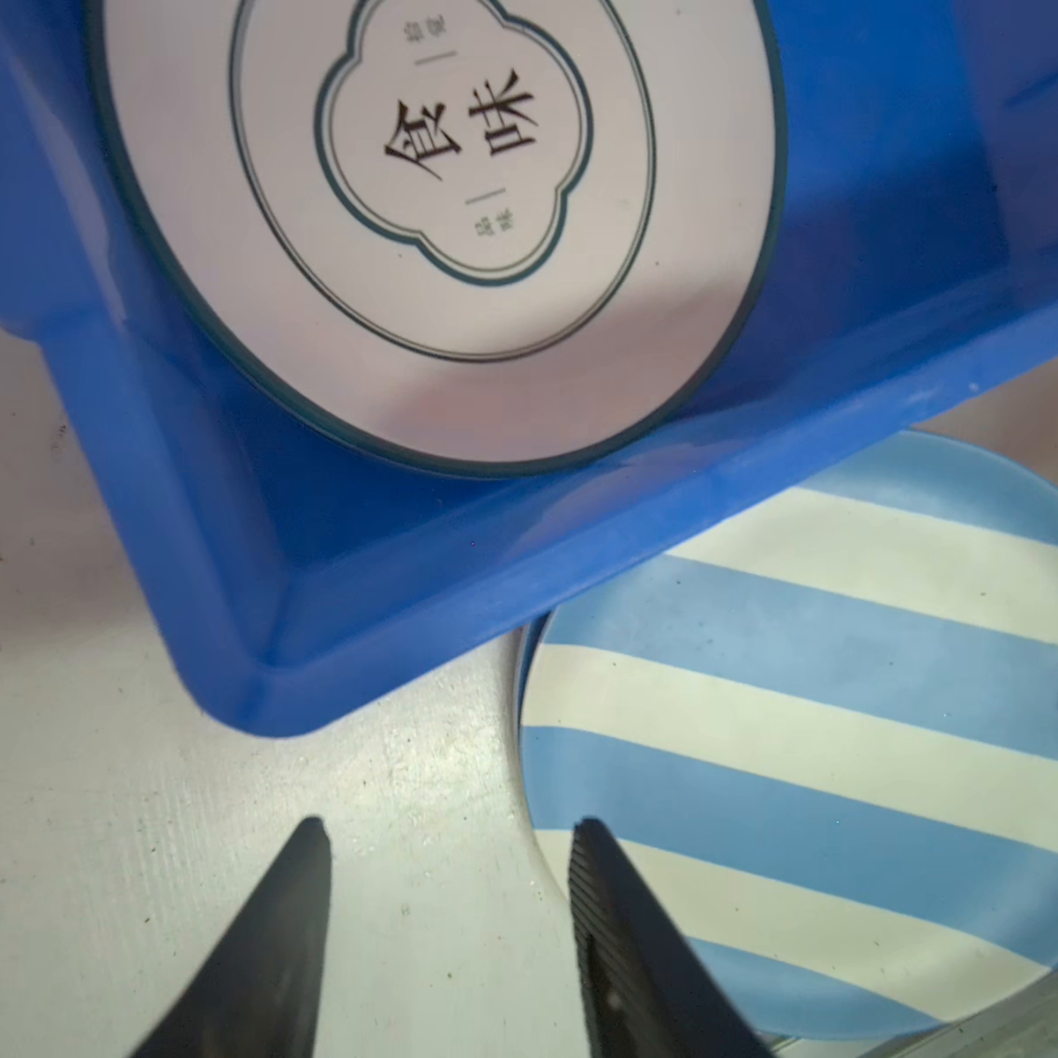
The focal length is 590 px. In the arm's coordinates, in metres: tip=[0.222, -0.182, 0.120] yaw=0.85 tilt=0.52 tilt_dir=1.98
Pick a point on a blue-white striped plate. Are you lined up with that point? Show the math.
Blue-white striped plate: at (795, 703)
Where the gripper would land: (365, 681)
Offset right in the image ≈ 0.143 m
Offset up in the image ≈ -0.009 m
Image right, in the arm's axes = (cos(yaw), sin(yaw)) = (cos(0.85), sin(0.85)) = (0.660, 0.751)
Image up, in the arm's axes = (-sin(yaw), cos(yaw)) = (-0.751, 0.660)
Move = offset right × image right + offset up × image up = 0.143 × (0.660, 0.751) + (-0.009) × (-0.751, 0.660) = (0.101, 0.101) m
New position = tip + move = (0.222, -0.182) + (0.101, 0.101) = (0.323, -0.081) m
Length of the move = √(0.101² + 0.101²) = 0.143 m
Lined up (within 0.02 m)? 0.143 ≥ 0.02, so no
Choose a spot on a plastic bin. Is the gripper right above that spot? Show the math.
Plastic bin: at (1042, 156)
Where the gripper would land: (365, 681)
Offset right in the image ≈ 0.263 m
Offset up in the image ≈ 0.184 m
Image right, in the arm's axes = (cos(yaw), sin(yaw)) = (cos(0.85), sin(0.85)) = (0.660, 0.751)
Image up, in the arm's axes = (-sin(yaw), cos(yaw)) = (-0.751, 0.660)
Move = offset right × image right + offset up × image up = 0.263 × (0.660, 0.751) + 0.184 × (-0.751, 0.660) = (0.035, 0.319) m
New position = tip + move = (0.222, -0.182) + (0.035, 0.319) = (0.257, 0.137) m
Length of the move = √(0.035² + 0.319²) = 0.321 m
Lined up (within 0.02 m)? 0.321 ≥ 0.02, so no
